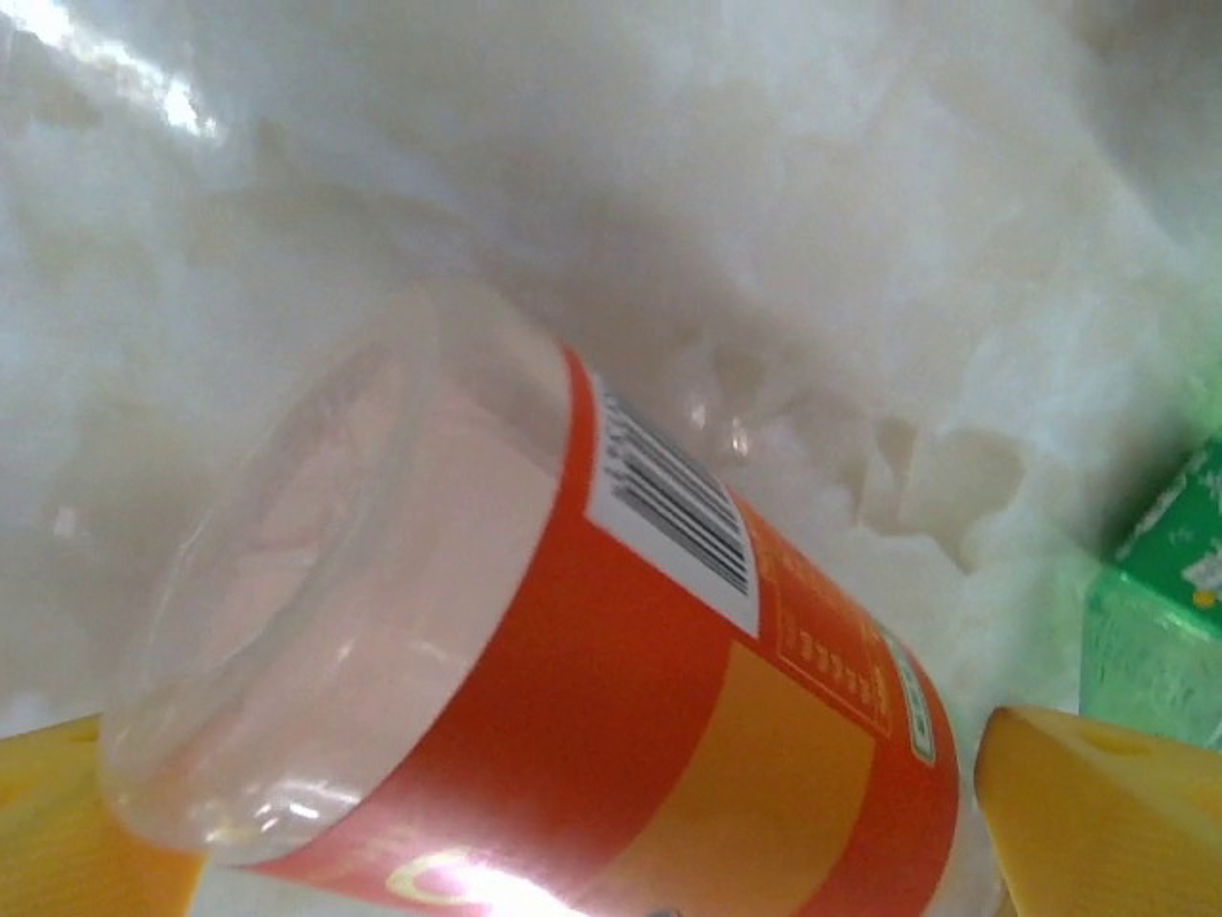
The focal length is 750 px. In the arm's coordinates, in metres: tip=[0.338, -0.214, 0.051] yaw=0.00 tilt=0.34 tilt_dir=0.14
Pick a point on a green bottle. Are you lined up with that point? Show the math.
Green bottle: pixel (1152, 635)
Where the gripper would land: (604, 739)
Gap right in the picture ≈ 0.108 m
Gap up in the picture ≈ -0.013 m (as if seen from straight overhead; perspective puts the point's pixel above the landing spot)
Picture right, in the arm's axes = (cos(yaw), sin(yaw)) = (cos(0.00), sin(0.00)) = (1.000, 0.000)
Picture up, in the arm's axes = (-sin(yaw), cos(yaw)) = (0.000, 1.000)
Move = gap right · picture right + gap up · picture up = 0.108 · (1.000, 0.000) + (-0.013) · (0.000, 1.000) = (0.108, -0.013) m
Target = tip + move = (0.338, -0.214) + (0.108, -0.013) = (0.446, -0.227) m
Distance to move = √(0.108² + (-0.013)²) = 0.109 m
Lined up (within 0.02 m)? 0.109 ≥ 0.02, so no
